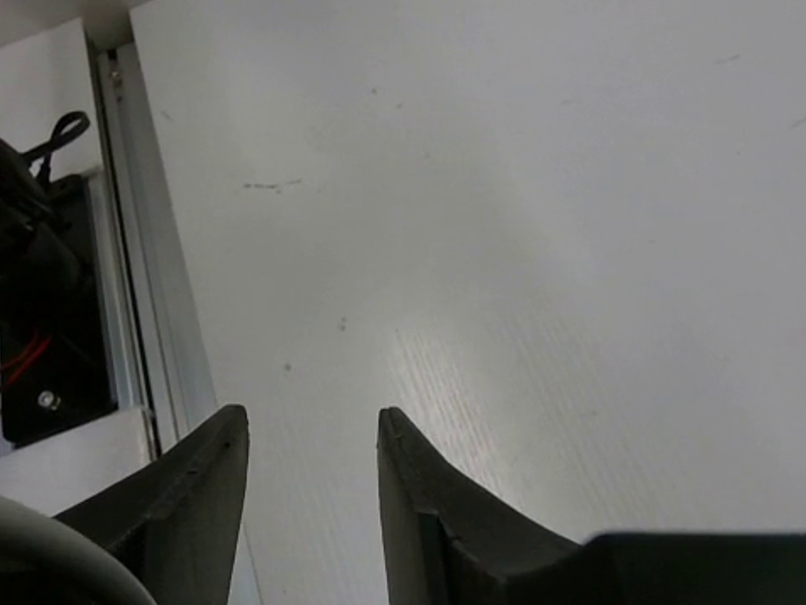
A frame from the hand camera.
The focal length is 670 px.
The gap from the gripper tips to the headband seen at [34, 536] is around 0.091 m.
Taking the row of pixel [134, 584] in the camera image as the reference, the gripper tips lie above it.
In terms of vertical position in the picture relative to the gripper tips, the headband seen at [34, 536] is further down.
